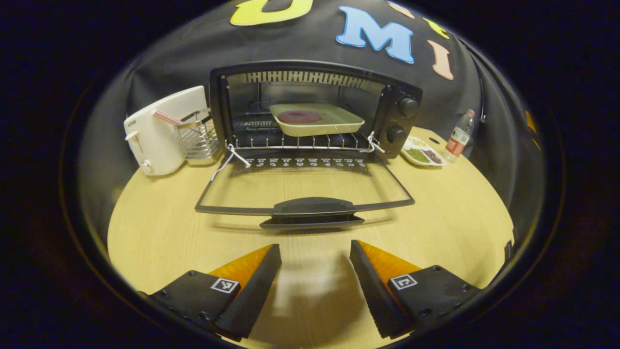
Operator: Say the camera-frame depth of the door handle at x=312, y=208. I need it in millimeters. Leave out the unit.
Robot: 160
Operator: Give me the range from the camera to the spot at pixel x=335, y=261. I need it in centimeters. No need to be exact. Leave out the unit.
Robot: 15
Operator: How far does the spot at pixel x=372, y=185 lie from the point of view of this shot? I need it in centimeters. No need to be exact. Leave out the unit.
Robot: 25
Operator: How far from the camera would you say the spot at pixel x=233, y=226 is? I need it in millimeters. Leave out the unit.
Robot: 178
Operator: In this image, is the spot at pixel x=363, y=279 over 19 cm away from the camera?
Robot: no
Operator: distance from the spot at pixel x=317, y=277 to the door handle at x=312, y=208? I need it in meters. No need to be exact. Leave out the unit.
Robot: 0.09
